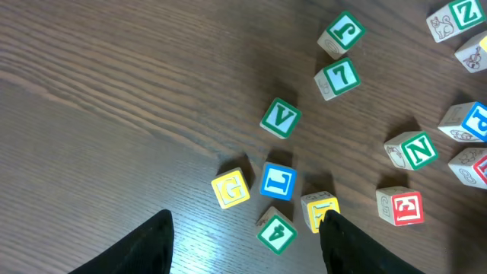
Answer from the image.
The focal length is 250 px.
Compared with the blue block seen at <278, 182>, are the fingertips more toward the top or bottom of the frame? bottom
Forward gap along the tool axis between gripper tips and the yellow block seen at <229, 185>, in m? 0.124 m
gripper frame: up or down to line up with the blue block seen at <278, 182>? down
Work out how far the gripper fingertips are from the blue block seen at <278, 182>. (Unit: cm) 14.8 cm
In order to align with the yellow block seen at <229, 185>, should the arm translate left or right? left
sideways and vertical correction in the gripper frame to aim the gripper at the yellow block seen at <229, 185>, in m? left 0.015 m, then down 0.075 m
